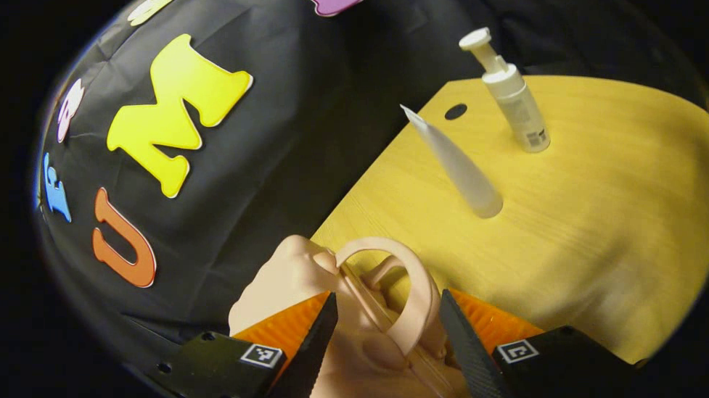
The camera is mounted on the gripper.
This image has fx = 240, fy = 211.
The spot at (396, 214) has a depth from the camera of 38.6 cm.
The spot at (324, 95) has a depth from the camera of 46.0 cm.
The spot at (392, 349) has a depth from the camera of 12.2 cm.
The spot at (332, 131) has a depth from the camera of 49.7 cm.
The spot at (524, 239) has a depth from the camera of 19.3 cm.
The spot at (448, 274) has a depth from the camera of 24.2 cm.
